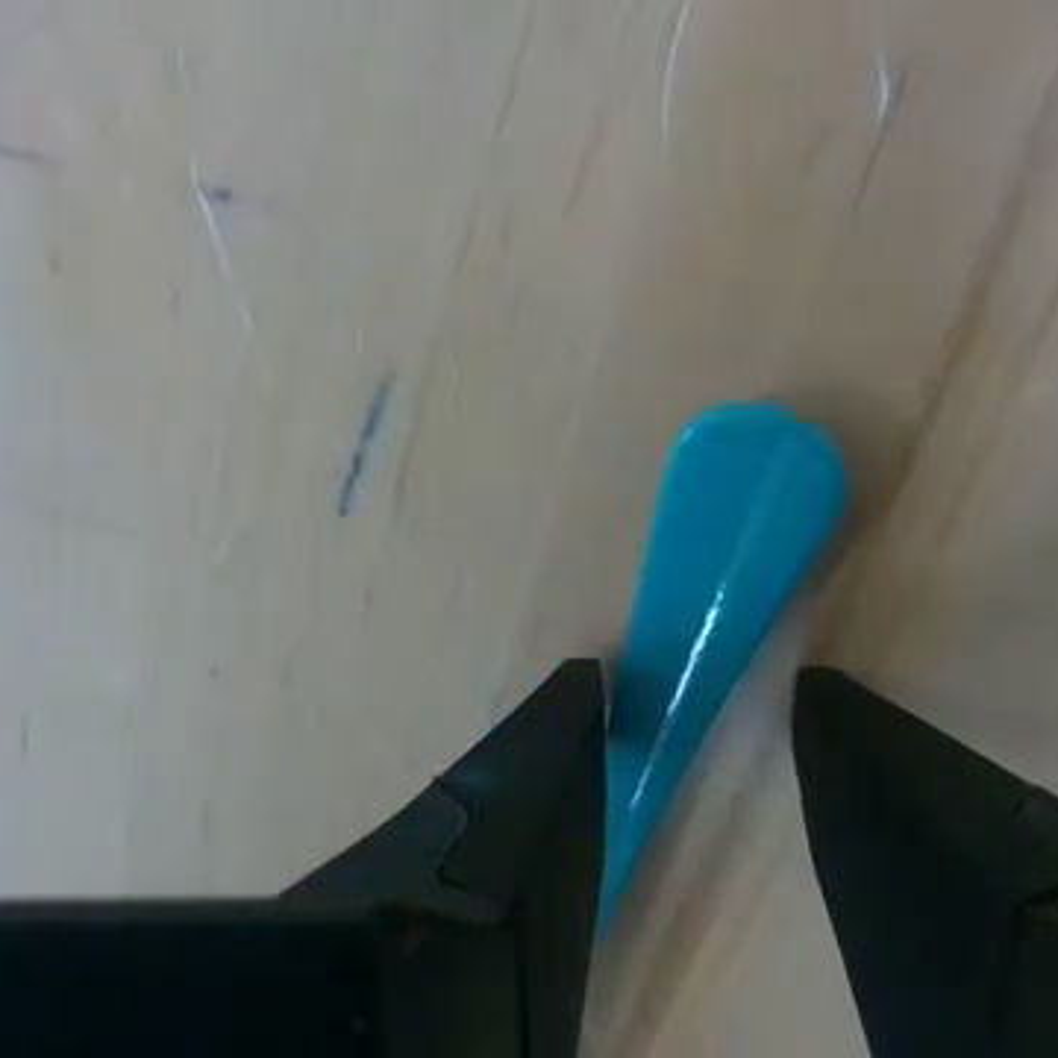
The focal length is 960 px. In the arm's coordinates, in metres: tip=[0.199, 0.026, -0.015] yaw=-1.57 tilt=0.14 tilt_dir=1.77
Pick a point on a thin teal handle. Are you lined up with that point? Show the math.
Thin teal handle: at (756, 486)
Where the gripper would land: (704, 705)
Error right in the image ~ 0.005 m
Error up in the image ~ 0.027 m
Image right, in the arm's axes = (cos(yaw), sin(yaw)) = (cos(-1.57), sin(-1.57)) = (0.001, -1.000)
Image up, in the arm's axes = (-sin(yaw), cos(yaw)) = (1.000, 0.001)
Move = error right * image right + error up * image up = 0.005 * (0.001, -1.000) + 0.027 * (1.000, 0.001) = (0.027, -0.005) m
New position = tip + move = (0.199, 0.026) + (0.027, -0.005) = (0.226, 0.021) m
Length of the move = sqrt(0.027**2 + (-0.005)**2) = 0.027 m
Lined up (within 0.02 m)? 0.027 >= 0.02, so no
